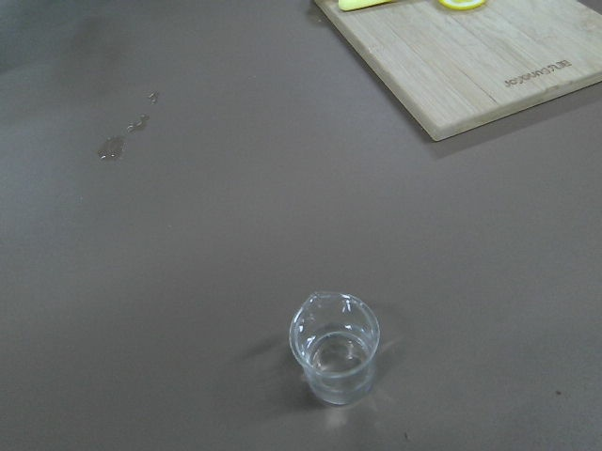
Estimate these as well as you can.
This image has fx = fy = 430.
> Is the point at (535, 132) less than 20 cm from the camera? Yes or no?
No
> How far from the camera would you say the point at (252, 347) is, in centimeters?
About 30.5 cm
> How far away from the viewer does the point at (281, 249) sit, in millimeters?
About 352 mm
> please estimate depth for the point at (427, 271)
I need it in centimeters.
About 32.3 cm
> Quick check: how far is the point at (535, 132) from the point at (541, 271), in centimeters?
About 14.6 cm
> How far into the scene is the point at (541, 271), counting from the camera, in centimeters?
About 31.0 cm
